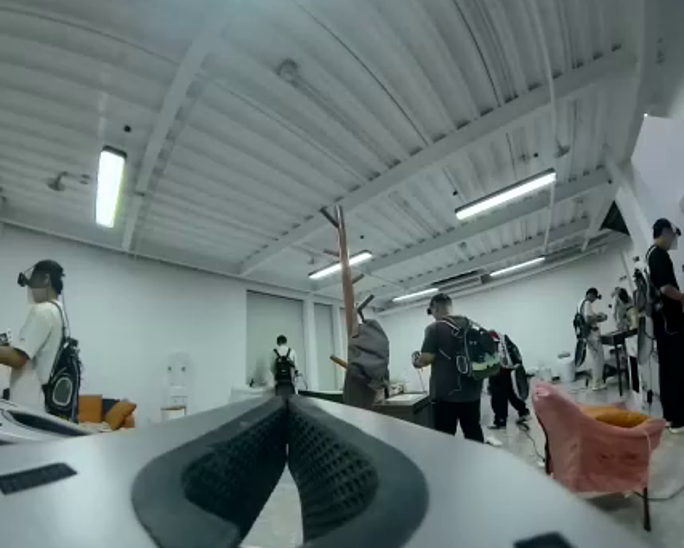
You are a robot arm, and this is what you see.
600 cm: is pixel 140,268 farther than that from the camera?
No
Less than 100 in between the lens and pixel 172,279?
No
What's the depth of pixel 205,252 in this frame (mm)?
3815 mm
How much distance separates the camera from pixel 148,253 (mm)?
3103 mm
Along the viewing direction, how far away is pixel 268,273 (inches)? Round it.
195 in
